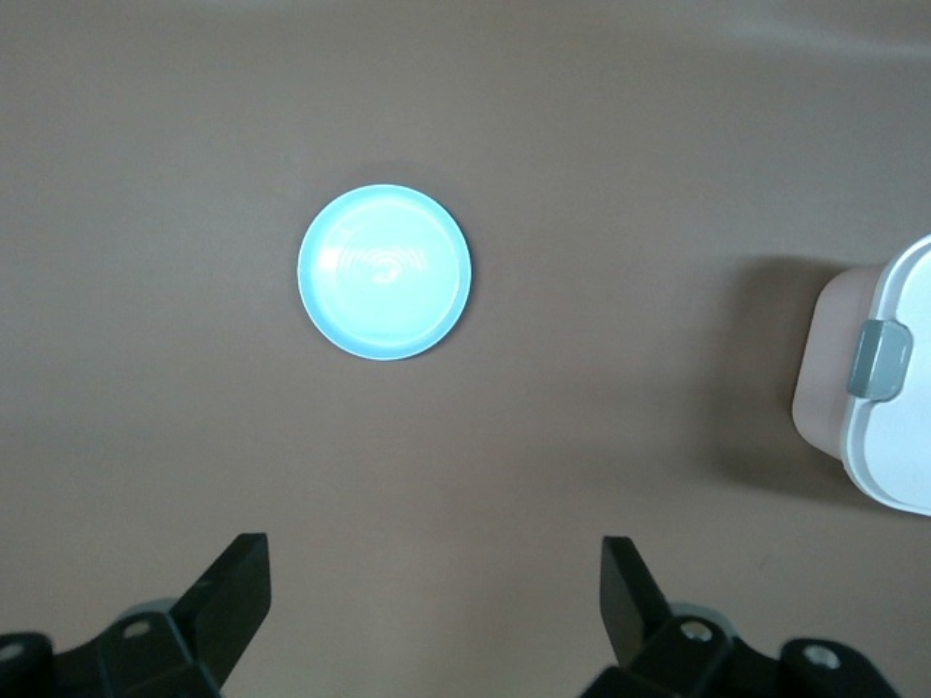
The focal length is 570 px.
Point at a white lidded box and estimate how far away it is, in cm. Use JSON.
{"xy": [888, 378], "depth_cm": 45.5}
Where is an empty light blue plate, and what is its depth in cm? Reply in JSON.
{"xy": [384, 274], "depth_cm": 61.2}
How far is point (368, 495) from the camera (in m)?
0.639
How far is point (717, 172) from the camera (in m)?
0.598
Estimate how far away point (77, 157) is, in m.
0.618
